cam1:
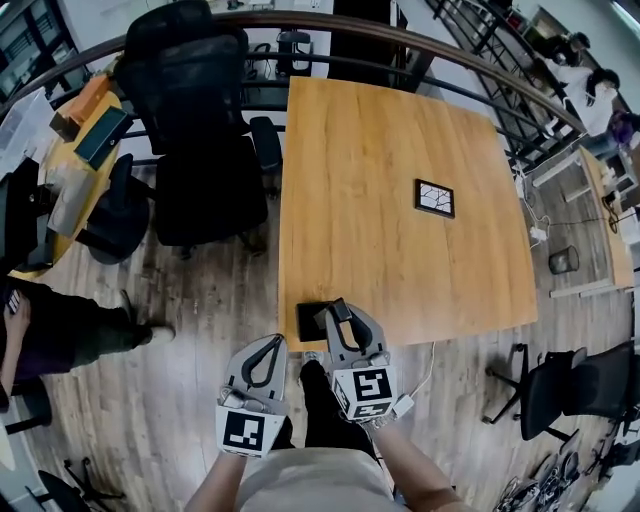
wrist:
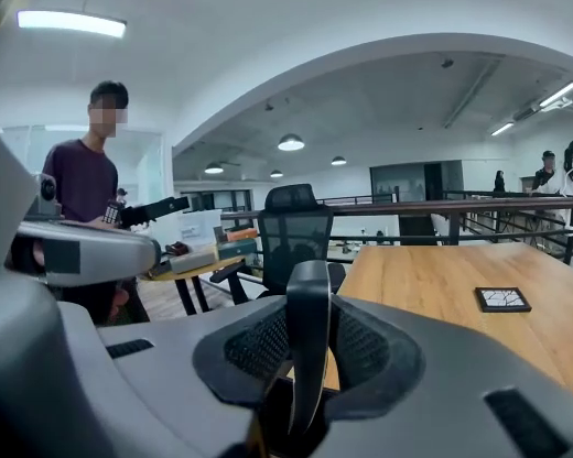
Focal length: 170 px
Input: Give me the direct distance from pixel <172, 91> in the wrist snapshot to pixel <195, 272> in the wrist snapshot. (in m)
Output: 3.130 meters
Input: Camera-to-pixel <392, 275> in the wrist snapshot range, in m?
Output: 0.567 meters
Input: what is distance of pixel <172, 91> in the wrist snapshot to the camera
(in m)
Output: 2.045 meters
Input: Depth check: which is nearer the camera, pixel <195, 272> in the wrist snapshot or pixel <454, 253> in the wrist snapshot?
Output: pixel <454, 253> in the wrist snapshot
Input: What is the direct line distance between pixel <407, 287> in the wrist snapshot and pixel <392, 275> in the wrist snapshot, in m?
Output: 0.101 meters
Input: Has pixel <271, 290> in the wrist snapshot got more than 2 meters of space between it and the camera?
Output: no
